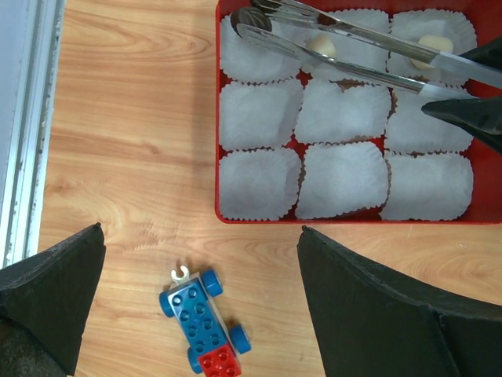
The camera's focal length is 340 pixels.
**If you stood in front of the camera, facing it, which way, right or left, would you turn your head to look straight at the red tray at (492, 211)?**
left

**Could the gripper sweep through the whole left half of the photo and hit the part of the red tray at (492, 211)?**
no

